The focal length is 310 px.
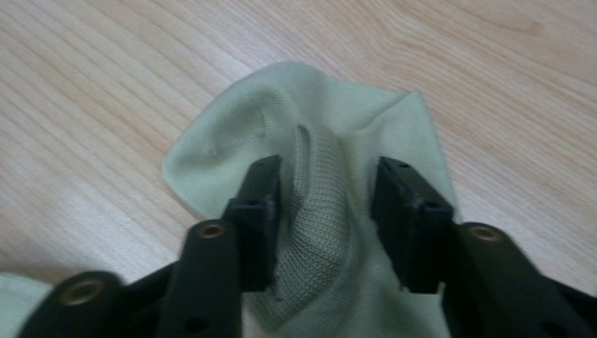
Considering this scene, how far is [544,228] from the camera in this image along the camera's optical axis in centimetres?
11.4

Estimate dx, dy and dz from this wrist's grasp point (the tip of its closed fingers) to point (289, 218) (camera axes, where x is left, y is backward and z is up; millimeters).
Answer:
(11, 25, -8)

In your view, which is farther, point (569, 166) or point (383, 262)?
point (569, 166)

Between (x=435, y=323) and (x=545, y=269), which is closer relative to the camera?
(x=435, y=323)

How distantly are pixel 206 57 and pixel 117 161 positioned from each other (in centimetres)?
5.5

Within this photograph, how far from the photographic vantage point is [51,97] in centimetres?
12.0

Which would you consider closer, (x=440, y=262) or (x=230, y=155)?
(x=440, y=262)

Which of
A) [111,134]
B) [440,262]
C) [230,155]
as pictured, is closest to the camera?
[440,262]

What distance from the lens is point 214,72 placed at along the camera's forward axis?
126mm

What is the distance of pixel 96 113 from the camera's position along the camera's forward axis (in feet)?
0.391

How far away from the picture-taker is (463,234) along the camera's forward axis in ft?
0.215

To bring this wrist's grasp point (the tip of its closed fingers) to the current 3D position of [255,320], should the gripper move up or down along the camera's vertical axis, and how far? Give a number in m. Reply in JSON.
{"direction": "down", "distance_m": 0.036}

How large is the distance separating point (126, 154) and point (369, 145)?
0.090 meters

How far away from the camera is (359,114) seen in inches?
4.06

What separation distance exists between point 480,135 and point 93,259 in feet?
0.501

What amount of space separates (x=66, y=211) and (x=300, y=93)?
0.306ft

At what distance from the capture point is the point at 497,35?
0.451ft

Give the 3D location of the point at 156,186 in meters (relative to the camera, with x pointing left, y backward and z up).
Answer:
(0.052, -0.113, -0.007)

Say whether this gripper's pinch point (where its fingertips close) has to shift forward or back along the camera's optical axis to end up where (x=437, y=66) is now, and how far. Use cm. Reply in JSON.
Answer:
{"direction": "forward", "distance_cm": 1.9}

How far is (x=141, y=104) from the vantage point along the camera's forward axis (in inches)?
4.76

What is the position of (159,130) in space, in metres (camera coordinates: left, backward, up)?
(0.054, -0.118, 0.015)

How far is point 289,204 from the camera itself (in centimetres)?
8.8

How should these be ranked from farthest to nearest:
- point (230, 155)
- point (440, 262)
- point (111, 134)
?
1. point (111, 134)
2. point (230, 155)
3. point (440, 262)

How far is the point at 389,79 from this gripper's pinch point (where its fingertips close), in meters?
0.056

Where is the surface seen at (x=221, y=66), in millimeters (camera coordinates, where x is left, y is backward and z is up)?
(32, -127, 42)

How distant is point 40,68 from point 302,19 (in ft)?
0.362

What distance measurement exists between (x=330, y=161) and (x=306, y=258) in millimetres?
28
